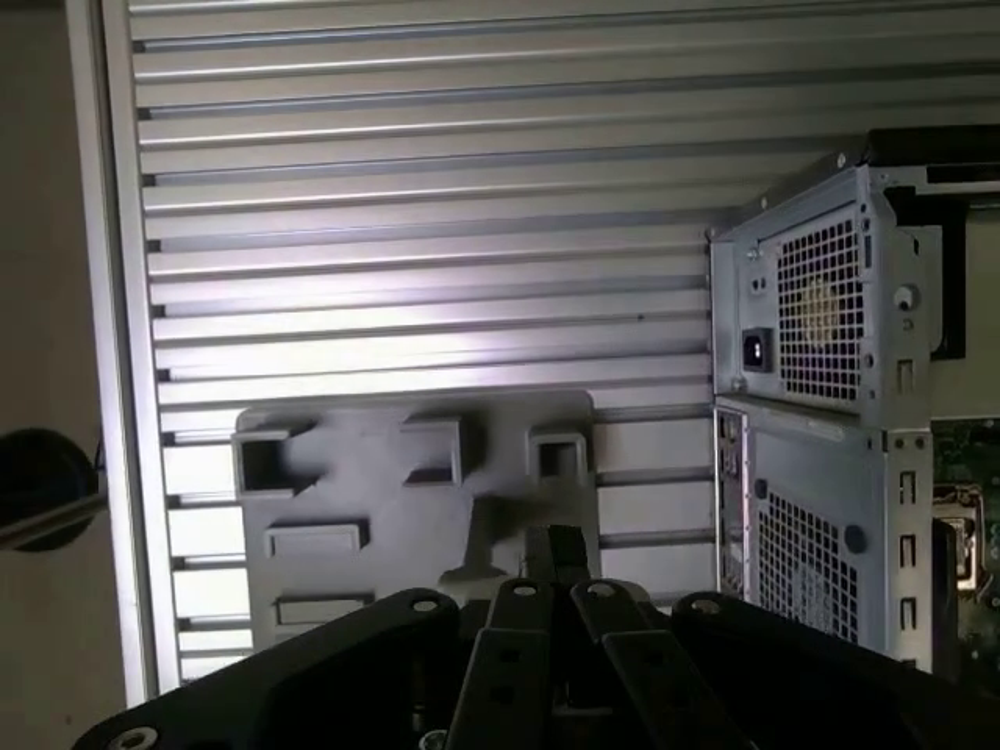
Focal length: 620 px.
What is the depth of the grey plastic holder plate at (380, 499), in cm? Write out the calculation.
Actual size ≈ 21.6 cm
Edges: (245, 530), (595, 491)
Size in pixels = √((595 − 245)² + (530 − 491)²) = 352 px
Depth = focal length × actual size / size in pixels = 620 × 21.6 / 352 = 38.0 cm
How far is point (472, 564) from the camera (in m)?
0.26
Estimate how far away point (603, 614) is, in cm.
10.7
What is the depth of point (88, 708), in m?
1.20
